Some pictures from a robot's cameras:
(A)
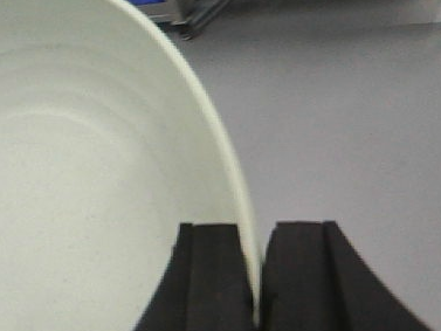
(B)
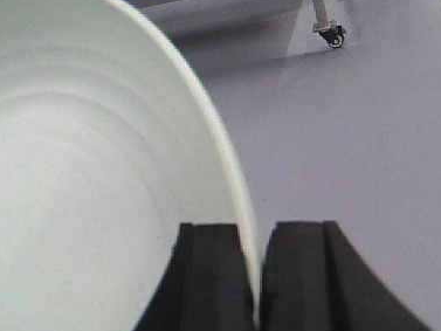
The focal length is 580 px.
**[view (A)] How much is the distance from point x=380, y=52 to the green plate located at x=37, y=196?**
211.4 cm or so.

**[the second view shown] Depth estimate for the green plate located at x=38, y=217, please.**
Roughly 19.8 cm.

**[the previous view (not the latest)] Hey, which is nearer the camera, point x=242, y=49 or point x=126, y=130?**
Point x=126, y=130, it seems.

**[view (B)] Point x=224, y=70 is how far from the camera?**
Close to 245.1 cm.

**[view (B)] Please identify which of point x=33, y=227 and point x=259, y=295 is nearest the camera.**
It's point x=259, y=295.

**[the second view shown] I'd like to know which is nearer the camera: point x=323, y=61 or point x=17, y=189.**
Pretty sure it's point x=17, y=189.

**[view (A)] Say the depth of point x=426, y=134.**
168.0 cm, roughly.

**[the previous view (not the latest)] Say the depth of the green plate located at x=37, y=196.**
It's 21.0 cm away.

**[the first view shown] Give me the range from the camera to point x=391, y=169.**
Approximately 162.1 cm.

